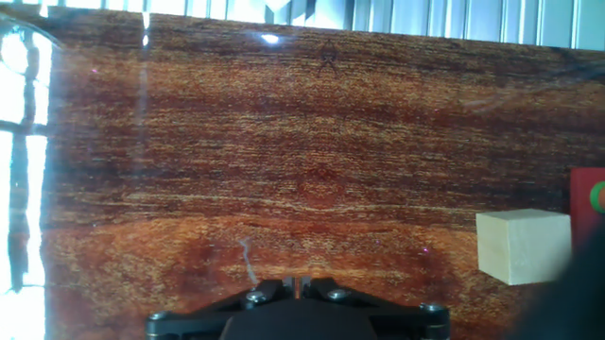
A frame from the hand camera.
Depth to the surface at (x=528, y=244), please. Use millimetres. A rough figure will do.
Answer: From the viewpoint of this photo, the surface at (x=528, y=244) is 380 mm away.
is the camera less than 800 mm away from the surface at (x=190, y=85)
Write 1 for yes and 0 for no.
Answer: 1
How far from the camera would you say the cube at (x=524, y=246) is (millimetres)? A rough figure will do.
Answer: The cube at (x=524, y=246) has a depth from the camera of 379 mm.
What is the distance between the camera and the surface at (x=63, y=166) (millimetres)? A rough figure will do.
Answer: From the look of it, the surface at (x=63, y=166) is 405 mm from the camera.
